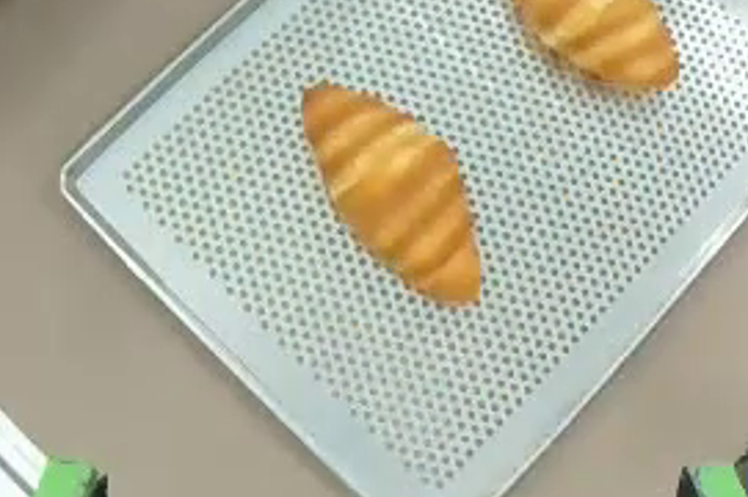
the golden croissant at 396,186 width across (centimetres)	6.7
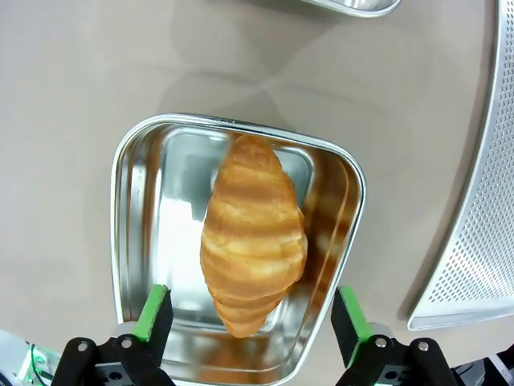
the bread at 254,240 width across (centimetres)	6.3
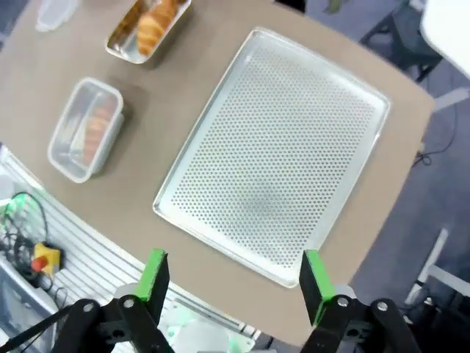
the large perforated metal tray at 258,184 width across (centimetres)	30.9
